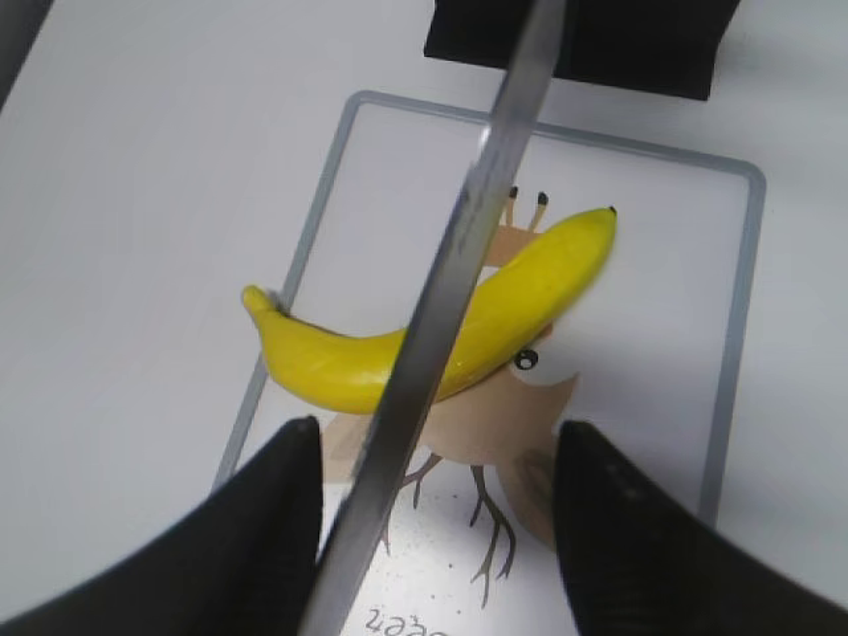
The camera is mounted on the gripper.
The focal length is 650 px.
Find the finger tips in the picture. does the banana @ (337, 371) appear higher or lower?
higher
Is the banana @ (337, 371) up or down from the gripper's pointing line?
down
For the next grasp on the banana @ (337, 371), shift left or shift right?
left
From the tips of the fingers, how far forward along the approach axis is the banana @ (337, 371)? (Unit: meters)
0.153
